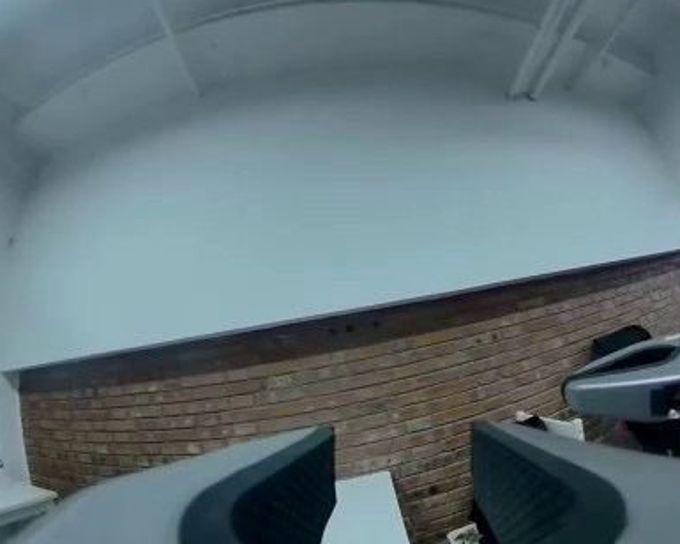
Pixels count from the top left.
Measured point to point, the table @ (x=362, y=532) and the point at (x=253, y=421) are 67 centimeters apart.
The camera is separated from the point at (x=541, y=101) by 151 centimeters.
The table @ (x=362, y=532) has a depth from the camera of 51 centimeters.
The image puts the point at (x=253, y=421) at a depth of 104 centimeters.
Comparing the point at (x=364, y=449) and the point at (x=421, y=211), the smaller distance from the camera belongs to the point at (x=364, y=449).
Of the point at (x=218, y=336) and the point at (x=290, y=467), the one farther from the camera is the point at (x=218, y=336).
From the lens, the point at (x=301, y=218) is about 121 centimeters away.
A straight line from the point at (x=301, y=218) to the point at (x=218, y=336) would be 66 centimeters long.
